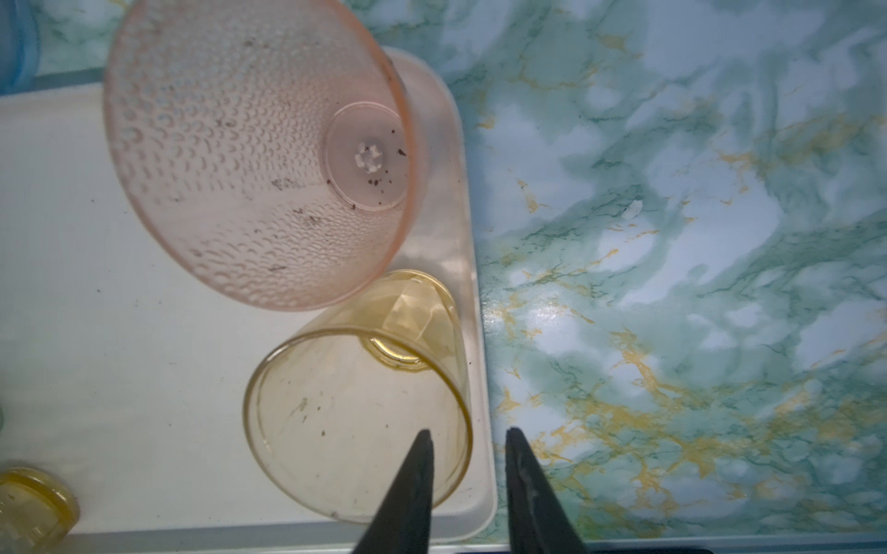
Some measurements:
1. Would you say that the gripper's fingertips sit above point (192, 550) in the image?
Yes.
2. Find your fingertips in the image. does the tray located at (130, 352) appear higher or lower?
Higher.
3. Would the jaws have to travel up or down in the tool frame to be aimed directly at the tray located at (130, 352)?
Down.
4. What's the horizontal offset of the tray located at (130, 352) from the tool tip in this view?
Left by 19.8 centimeters.
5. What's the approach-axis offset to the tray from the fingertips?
8.4 centimeters.
